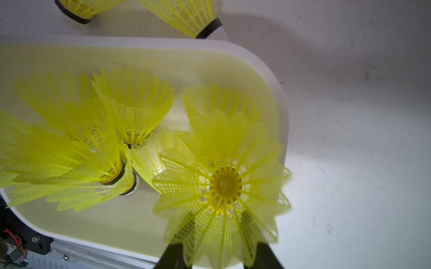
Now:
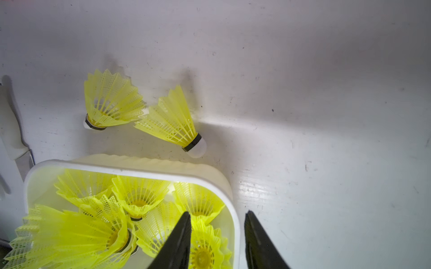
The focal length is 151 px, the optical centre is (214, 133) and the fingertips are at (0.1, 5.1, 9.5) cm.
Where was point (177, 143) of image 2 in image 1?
[184, 30]
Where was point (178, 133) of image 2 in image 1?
[184, 9]
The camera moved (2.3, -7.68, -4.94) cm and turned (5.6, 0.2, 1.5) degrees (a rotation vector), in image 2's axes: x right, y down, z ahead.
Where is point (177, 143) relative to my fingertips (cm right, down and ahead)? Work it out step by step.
Same point in image 1: (184, 30)
Lens distortion: small
Corrected for the turn = (184, 30) rotated by (-5.6, -0.2, -1.5) degrees = (183, 51)
Disparity in y = 51 − 143 = -92 px
Pixels from centre = 51 − 133 = -82 px
Depth = (focal length × move down − pixels from centre × move ahead) / disparity = (151 × (-7.68) − (-82) × (-4.94)) / (-92) = (-1159.68 − 405.08) / (-92) = -1564.76 / (-92) = 17.0 cm
Right of the camera = (x − centre x) × depth / focal length = (177 − 214) × 17.0 / 151 = -4.2 cm
Down from the camera = (y − centre y) × depth / focal length = (143 − 133) × 17.0 / 151 = 1.1 cm
Offset = (right, down, depth) − fingertips = (-4.2, 1.1, 17.0) − (0.1, 5.1, 9.5) = (-4.3, -4.0, 7.5) cm
Would the fingertips close on that exact spot? no
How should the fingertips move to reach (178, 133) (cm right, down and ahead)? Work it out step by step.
Same point in image 1: (184, 9)
Lens distortion: small
Corrected for the turn = (184, 9) rotated by (-5.6, -0.2, -1.5) degrees = (183, 33)
Disparity in y = 33 − 133 = -100 px
Pixels from centre = 33 − 133 = -100 px
Depth = (focal length × move down − pixels from centre × move ahead) / disparity = (151 × (-7.68) − (-100) × (-4.94)) / (-100) = (-1159.68 − 494) / (-100) = -1653.68 / (-100) = 16.5 cm
Right of the camera = (x − centre x) × depth / focal length = (178 − 214) × 16.5 / 151 = -3.9 cm
Down from the camera = (y − centre y) × depth / focal length = (133 − 133) × 16.5 / 151 = 0.0 cm
Offset = (right, down, depth) − fingertips = (-3.9, 0.0, 16.5) − (0.1, 5.1, 9.5) = (-4.0, -5.1, 7.0) cm
Would the fingertips close on that exact spot? no
